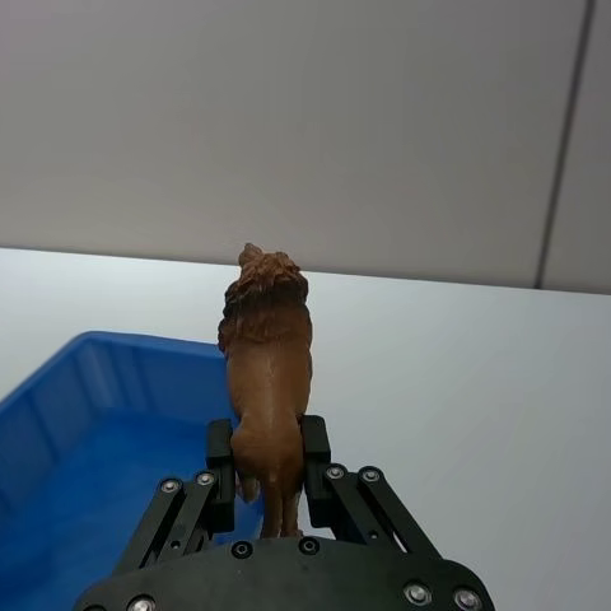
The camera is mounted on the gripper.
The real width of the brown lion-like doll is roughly 2.7 centimetres.
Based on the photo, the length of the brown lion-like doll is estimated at 8.0 centimetres.
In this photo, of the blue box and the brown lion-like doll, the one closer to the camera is the brown lion-like doll.
